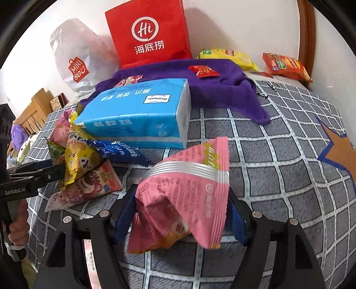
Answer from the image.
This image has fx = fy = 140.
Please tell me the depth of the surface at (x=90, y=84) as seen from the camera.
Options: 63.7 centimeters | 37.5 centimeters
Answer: 37.5 centimeters
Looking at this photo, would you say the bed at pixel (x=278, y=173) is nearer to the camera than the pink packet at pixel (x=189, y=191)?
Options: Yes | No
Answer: No
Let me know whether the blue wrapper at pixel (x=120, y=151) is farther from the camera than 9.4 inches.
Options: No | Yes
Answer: No
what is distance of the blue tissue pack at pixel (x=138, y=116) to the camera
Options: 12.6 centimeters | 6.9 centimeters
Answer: 12.6 centimeters
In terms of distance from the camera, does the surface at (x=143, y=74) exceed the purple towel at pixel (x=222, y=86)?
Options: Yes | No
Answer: Yes
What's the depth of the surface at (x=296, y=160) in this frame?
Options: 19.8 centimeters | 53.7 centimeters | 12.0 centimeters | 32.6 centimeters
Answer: 12.0 centimeters
